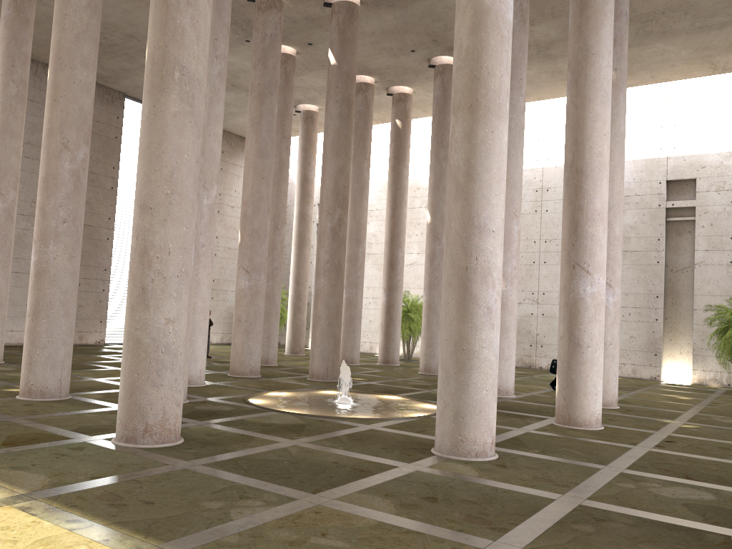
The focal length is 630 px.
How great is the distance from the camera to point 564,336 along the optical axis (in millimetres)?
11418

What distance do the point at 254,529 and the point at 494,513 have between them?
2.23 metres

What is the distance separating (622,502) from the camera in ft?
21.3

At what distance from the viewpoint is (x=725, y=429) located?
12.0 meters

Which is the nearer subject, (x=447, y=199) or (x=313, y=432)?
(x=447, y=199)

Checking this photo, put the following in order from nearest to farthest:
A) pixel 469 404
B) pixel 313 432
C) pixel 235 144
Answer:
pixel 469 404 < pixel 313 432 < pixel 235 144

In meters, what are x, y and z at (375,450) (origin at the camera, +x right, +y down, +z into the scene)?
(0.13, 2.32, 8.35)

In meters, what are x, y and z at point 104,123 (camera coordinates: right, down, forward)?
(-10.62, -6.15, 25.77)

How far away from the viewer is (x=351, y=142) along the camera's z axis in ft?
56.6

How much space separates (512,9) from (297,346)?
63.1 ft

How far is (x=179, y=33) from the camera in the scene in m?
8.17

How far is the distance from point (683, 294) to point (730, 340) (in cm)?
364

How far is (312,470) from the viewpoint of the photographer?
7.11 meters

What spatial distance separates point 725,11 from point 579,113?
357 inches

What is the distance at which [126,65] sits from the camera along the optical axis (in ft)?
76.8

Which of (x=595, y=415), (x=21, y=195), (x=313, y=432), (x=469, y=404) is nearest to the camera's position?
(x=469, y=404)

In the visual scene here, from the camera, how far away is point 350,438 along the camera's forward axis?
29.8ft

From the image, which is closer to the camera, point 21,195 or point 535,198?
point 21,195

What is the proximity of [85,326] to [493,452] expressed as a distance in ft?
69.4

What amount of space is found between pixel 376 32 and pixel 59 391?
1393 cm

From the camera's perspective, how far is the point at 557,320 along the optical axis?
2515 cm

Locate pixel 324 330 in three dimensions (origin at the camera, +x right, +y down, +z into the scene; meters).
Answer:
(-1.08, 1.48, 16.67)
